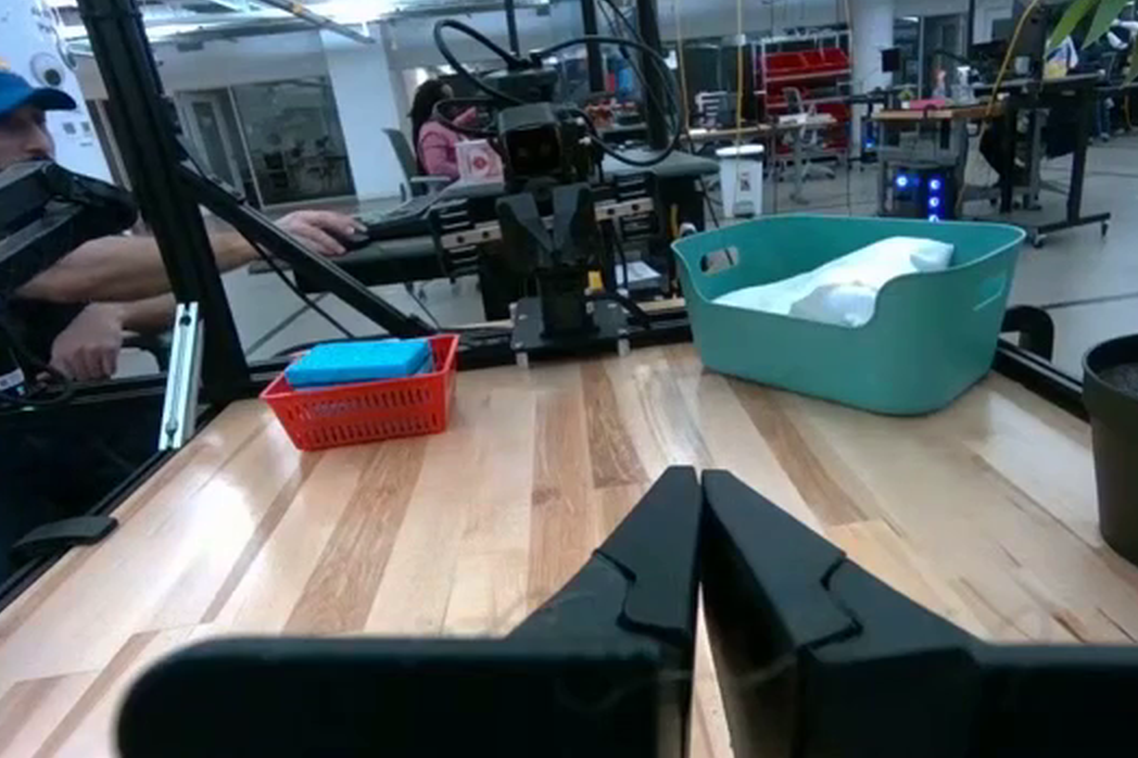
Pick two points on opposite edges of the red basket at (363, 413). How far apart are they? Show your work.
Actual size ≈ 14.7 cm
Edge pixels: (281, 422), (454, 379)
Apparent size = √((454 − 281)² + (422 − 379)²) = 178 px
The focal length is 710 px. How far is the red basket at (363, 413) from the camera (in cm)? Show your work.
Depth = focal length × actual size / apparent size = 710 × 14.7 / 178 = 58.6 cm
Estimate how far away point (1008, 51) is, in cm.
426.5
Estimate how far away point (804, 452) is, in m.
0.514
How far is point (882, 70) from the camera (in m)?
4.944
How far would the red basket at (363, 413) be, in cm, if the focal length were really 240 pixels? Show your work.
Depth = focal length × actual size / apparent size = 240 × 14.7 / 178 = 19.8 cm
